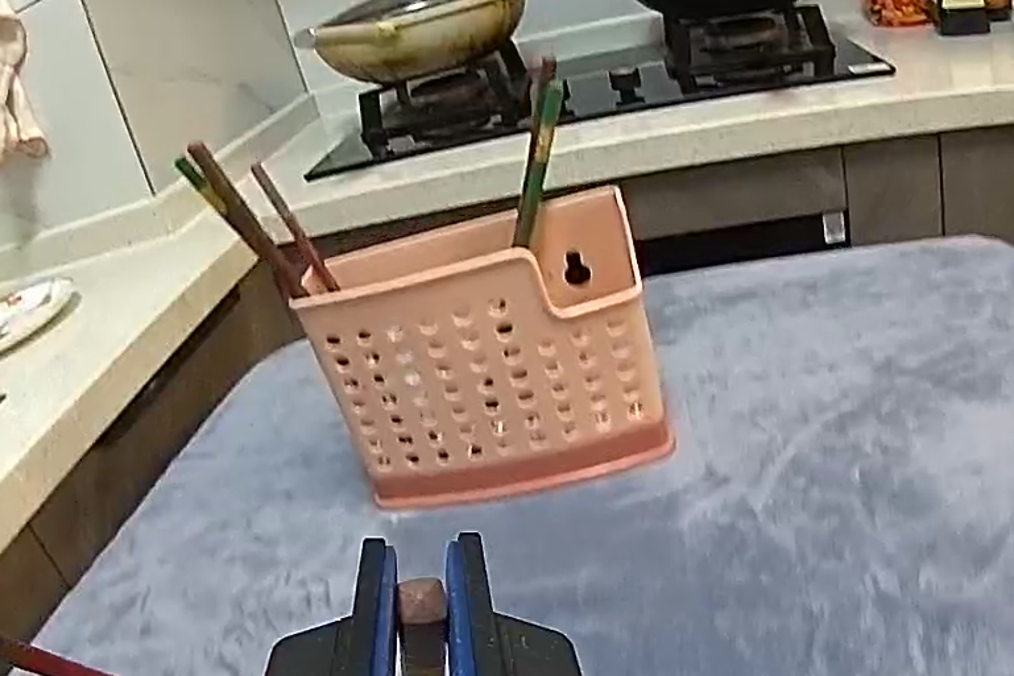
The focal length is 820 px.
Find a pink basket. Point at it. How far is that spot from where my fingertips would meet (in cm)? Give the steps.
Where the fingertips would meet: pixel (431, 589), depth ≈ 12.9 cm
Pink basket: pixel (481, 366), depth ≈ 44.0 cm
Forward = object depth - fingertip depth = 44.0 - 12.9 = 31.1 cm
Right of the fingertips ≈ 3.0 cm
Down from the fingertips ≈ -3.5 cm
Total distance = √(forward² + right² + down²) = √(31.1² + 3.0² + (-3.5)²) = 31.4 cm
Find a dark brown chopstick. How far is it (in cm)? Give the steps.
Location: (232, 206)
Edges: (188, 144), (299, 298)
Apparent size = √((299 - 188)² + (298 - 144)²) = 190 px
Real size ≈ 10.3 cm
Distance = focal length · real size / apparent size = 820 · 10.3 / 190 = 44.5 cm
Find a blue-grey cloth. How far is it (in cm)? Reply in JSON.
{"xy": [928, 551], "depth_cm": 32.4}
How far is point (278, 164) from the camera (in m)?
1.215
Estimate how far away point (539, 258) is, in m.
0.463
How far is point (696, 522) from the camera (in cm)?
39.9
